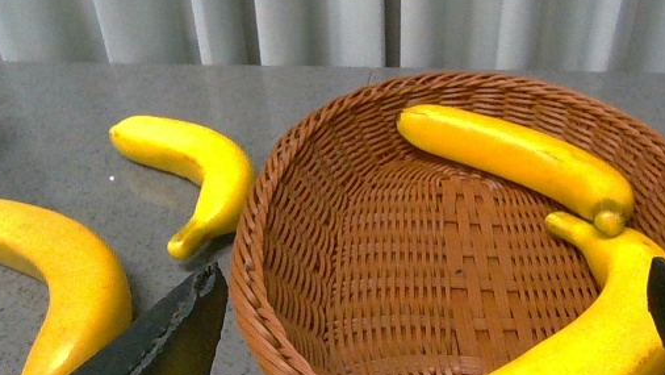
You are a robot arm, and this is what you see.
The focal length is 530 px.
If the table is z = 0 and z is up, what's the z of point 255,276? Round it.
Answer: It's 0.07 metres up.
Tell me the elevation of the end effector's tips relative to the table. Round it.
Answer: I'd estimate 0.16 metres.
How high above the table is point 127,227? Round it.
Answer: It's 0.00 metres up.
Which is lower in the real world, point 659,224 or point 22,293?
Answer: Point 22,293 is lower.
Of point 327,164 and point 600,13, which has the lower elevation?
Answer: Point 327,164 is lower.
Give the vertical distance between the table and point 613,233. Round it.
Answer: Its height is 0.04 metres.
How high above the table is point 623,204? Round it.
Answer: It's 0.05 metres up.
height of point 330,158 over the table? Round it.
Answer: Its height is 0.04 metres.
